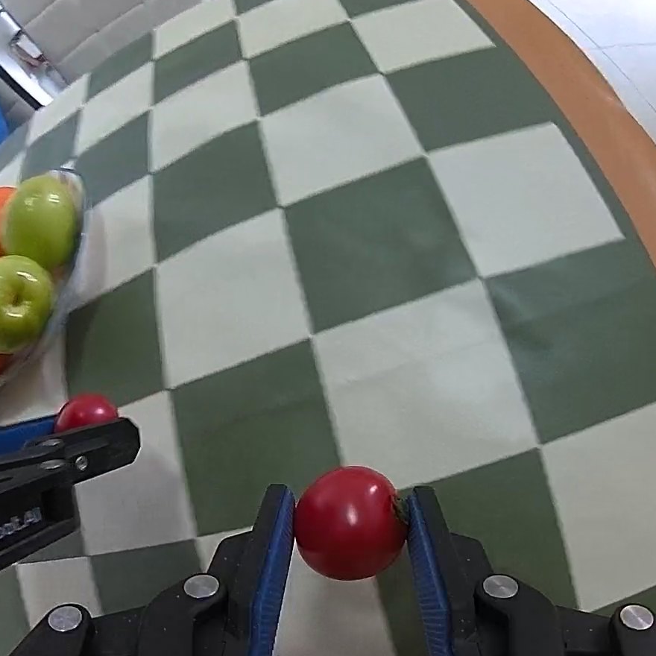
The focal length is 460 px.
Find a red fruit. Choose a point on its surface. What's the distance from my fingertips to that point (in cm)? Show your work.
Where the fingertips would meet: at (352, 507), depth ≈ 12.9 cm
Red fruit: at (349, 528), depth ≈ 10.2 cm
Ahead = object depth - fingertip depth = 10.2 - 12.9 = -2.7 cm
Right of the fingertips ≈ -0.1 cm
Down from the fingertips ≈ -0.2 cm
Straight-line distance = √(ahead² + right² + down²) = √((-2.7)² + (-0.1)² + (-0.2)²) = 2.7 cm
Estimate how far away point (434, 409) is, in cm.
18.1
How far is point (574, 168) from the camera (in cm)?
18.5
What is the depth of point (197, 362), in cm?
21.3
